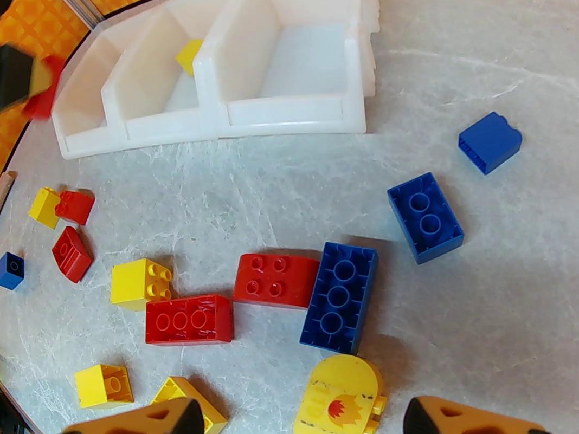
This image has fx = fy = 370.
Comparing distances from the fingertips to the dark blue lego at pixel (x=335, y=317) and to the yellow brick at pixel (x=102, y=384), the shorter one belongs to the dark blue lego.
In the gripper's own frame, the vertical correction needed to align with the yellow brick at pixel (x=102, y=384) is 13.0 cm down.
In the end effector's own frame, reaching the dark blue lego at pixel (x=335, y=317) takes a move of 2.2 cm right, 6.1 cm down and 10.6 cm forward.
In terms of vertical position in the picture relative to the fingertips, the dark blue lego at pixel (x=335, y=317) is further up.
